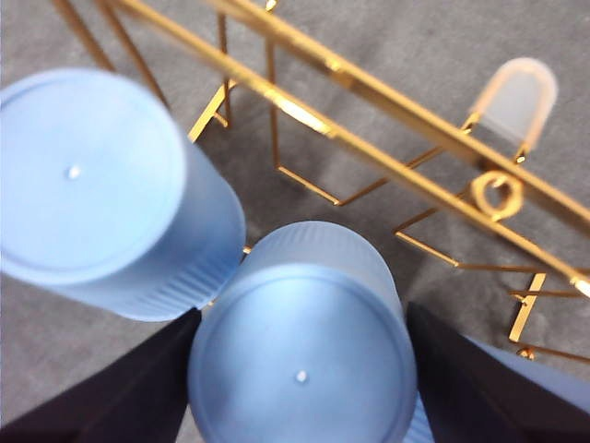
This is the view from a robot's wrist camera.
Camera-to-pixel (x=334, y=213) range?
Close to 255 millimeters.

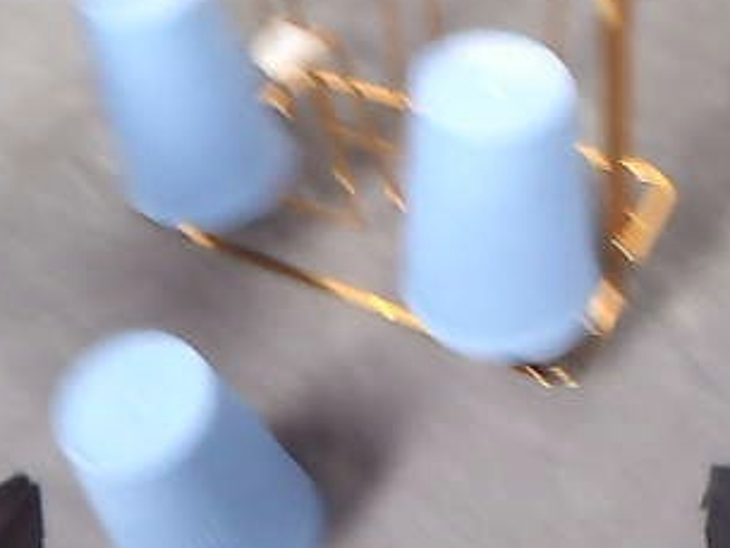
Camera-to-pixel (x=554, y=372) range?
Close to 473 millimeters.

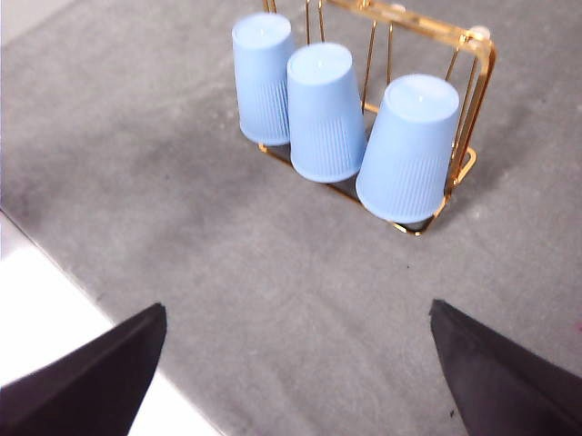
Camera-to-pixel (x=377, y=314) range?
Close to 374 millimeters.

